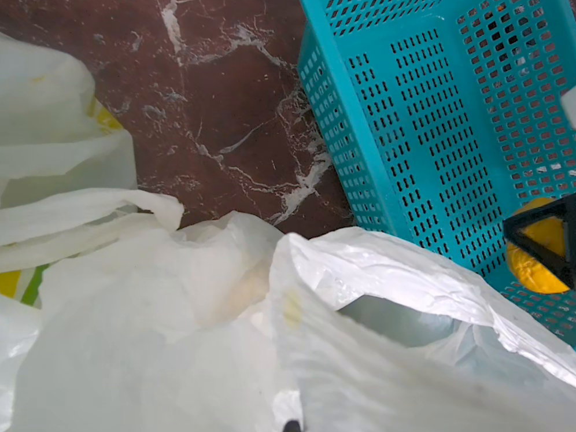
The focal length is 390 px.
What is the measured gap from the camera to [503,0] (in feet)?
1.234

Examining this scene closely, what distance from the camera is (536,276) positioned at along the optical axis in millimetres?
320

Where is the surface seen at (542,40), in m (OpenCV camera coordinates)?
(0.246, -0.158, 0.363)

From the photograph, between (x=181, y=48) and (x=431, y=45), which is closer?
(x=181, y=48)

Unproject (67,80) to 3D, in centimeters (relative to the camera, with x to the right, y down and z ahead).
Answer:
(-11.0, -6.4, 20.1)

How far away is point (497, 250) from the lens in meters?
0.427

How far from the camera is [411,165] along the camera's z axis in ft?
1.285

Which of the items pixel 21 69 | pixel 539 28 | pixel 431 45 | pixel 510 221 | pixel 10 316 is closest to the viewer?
pixel 10 316

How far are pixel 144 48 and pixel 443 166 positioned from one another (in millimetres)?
305

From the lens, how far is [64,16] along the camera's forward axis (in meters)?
0.291

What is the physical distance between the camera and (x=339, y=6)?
314mm

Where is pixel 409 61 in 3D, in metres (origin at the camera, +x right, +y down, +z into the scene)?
(0.128, -0.151, 0.400)

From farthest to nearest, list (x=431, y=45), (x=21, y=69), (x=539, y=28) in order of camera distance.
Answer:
(x=431, y=45), (x=539, y=28), (x=21, y=69)

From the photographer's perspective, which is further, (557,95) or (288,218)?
(557,95)

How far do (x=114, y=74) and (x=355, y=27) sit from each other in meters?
0.211

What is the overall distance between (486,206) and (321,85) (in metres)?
0.247

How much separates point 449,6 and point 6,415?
469 mm

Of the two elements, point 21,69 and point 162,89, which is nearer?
point 21,69

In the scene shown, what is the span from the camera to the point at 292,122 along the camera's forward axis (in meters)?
0.351

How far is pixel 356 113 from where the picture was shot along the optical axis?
25.2 centimetres

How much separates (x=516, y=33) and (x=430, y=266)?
329 mm

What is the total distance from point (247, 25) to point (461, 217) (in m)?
0.283

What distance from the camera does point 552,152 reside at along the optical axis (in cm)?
39.2
